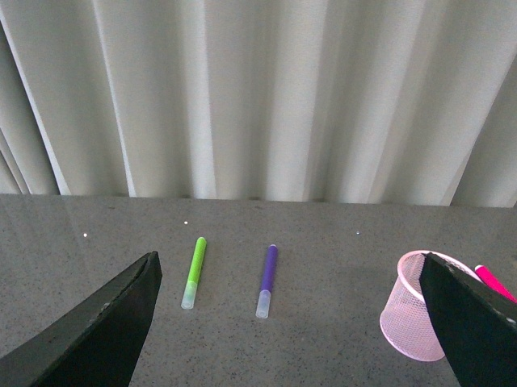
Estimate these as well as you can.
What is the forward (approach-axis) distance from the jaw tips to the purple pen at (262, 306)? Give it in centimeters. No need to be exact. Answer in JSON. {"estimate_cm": 22}
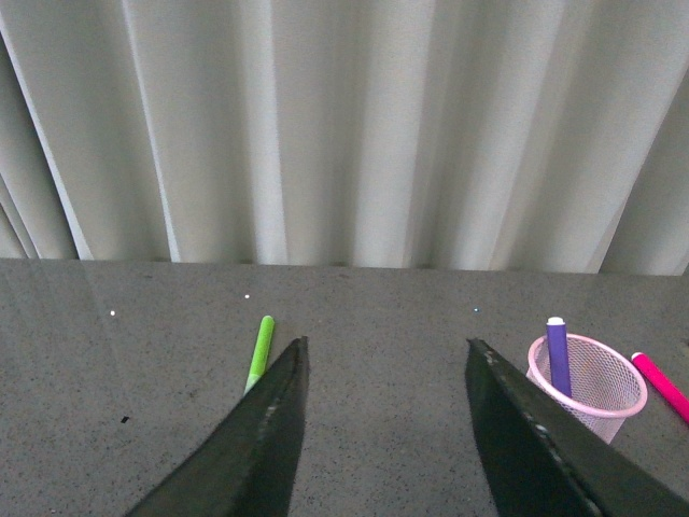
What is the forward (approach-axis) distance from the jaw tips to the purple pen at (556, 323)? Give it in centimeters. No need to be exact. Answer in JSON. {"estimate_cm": 22}
